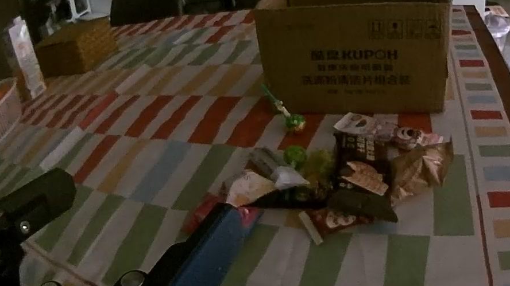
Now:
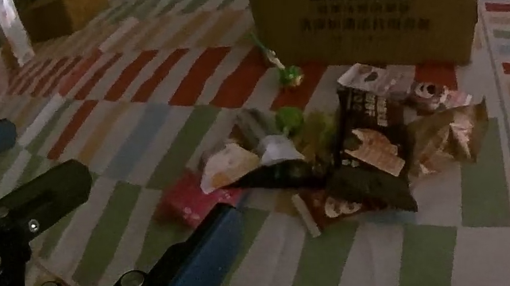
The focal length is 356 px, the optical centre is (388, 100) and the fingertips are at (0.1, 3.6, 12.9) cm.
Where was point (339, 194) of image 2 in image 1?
[337, 210]
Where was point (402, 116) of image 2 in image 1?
[386, 153]
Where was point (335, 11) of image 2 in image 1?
[332, 69]
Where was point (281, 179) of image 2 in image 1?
[289, 201]
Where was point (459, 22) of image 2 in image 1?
[432, 78]
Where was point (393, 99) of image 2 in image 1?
[379, 140]
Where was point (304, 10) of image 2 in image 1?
[306, 67]
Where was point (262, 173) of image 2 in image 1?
[275, 196]
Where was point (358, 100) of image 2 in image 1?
[351, 140]
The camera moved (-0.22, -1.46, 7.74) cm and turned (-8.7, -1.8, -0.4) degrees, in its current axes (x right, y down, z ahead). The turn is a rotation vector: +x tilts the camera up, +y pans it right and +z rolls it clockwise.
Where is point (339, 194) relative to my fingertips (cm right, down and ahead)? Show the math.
Match in image 1: (337, 210)
Lens distortion: small
Without the rotation = (337, 210) rotated by (8.7, 1.8, 0.4) degrees = (349, 152)
Disparity in y = 152 - 194 = -42 px
Pixels from centre = 152 - 100 = 52 px
Depth = (focal length * move down - pixels from centre * move ahead) / disparity = (356 * (-1.46) - 52 * 7.74) / (-42) = (-519.76 - 402.48) / (-42) = -922.24 / (-42) = 22.0 cm
Right of the camera ~ -3.1 cm
Down from the camera ~ 6.0 cm
Offset = (right, down, depth) - fingertips = (-3.1, 6.0, 22.0) - (0.1, 3.6, 12.9) = (-3.2, 2.4, 9.1) cm
Would the fingertips close on that exact spot? no
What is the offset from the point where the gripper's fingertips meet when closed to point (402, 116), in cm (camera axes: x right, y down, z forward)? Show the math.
Match in image 1: (386, 153)
Lens distortion: small
Without the rotation = (386, 153) rotated by (8.7, 1.8, 0.4) degrees = (397, 99)
Disparity in y = 99 - 116 = -17 px
Pixels from centre = 99 - 100 = -1 px
Depth = (focal length * move down - pixels from centre * move ahead) / disparity = (356 * (-1.46) - (-1) * 7.74) / (-17) = (-519.76 - (-7.74)) / (-17) = -512.02 / (-17) = 30.1 cm
Right of the camera = (x - centre x) * depth / focal length = (402 - 388) * 30.1 / 356 = 1.2 cm
Down from the camera = (y - centre y) * depth / focal length = (116 - 100) * 30.1 / 356 = 1.4 cm
Offset = (right, down, depth) - fingertips = (1.2, 1.4, 30.1) - (0.1, 3.6, 12.9) = (1.1, -2.2, 17.2) cm
Would the fingertips close on that exact spot? no
